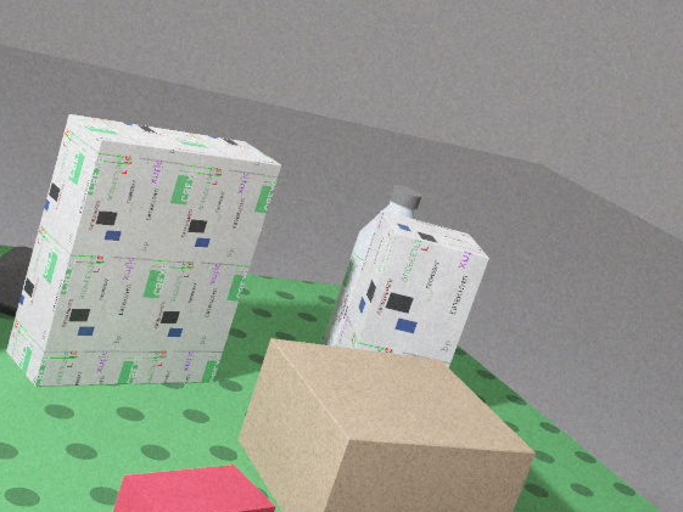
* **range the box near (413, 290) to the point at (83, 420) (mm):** 314
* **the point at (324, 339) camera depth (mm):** 1139
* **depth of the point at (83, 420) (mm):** 854
